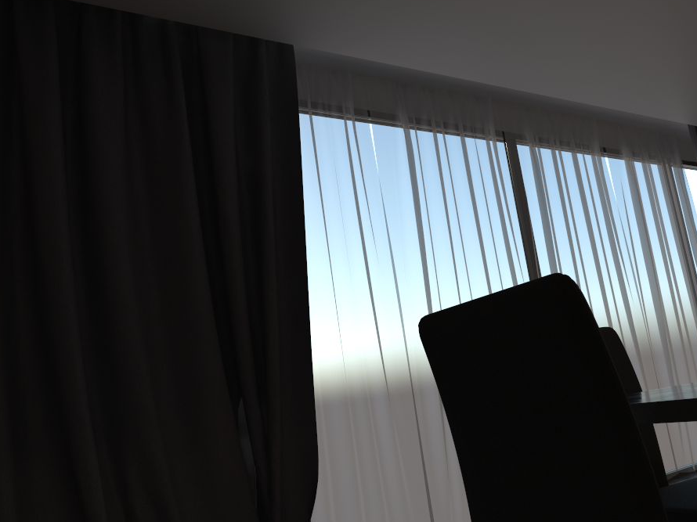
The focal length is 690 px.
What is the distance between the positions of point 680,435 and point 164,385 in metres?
3.71

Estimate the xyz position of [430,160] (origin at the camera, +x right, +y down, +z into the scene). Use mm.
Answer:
(495, -611, 4133)

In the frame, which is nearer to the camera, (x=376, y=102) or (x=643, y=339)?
(x=376, y=102)

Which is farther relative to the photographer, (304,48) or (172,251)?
(304,48)

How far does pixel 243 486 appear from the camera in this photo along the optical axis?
294cm

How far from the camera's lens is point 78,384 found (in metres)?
2.53

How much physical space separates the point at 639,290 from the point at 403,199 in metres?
2.14

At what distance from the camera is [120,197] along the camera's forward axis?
2879 millimetres

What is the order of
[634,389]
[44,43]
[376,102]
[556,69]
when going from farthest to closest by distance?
[376,102] → [556,69] → [44,43] → [634,389]

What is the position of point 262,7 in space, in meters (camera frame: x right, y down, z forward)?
(-0.35, -1.06, 2.91)

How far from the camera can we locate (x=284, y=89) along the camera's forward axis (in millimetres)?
3480

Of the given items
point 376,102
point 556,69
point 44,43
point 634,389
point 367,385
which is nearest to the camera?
point 634,389

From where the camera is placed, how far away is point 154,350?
288 centimetres

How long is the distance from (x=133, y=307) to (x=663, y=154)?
180 inches

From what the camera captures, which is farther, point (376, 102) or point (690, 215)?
point (690, 215)

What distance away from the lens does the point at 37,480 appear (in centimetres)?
249

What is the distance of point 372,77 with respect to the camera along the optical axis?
4.04m

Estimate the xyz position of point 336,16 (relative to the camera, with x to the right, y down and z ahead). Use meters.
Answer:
(-0.05, -1.07, 3.03)

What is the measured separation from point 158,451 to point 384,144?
2109 mm

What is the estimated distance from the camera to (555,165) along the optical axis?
4715 millimetres

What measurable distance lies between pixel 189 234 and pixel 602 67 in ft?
8.16

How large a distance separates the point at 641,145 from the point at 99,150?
4.23 meters

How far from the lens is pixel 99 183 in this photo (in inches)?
112
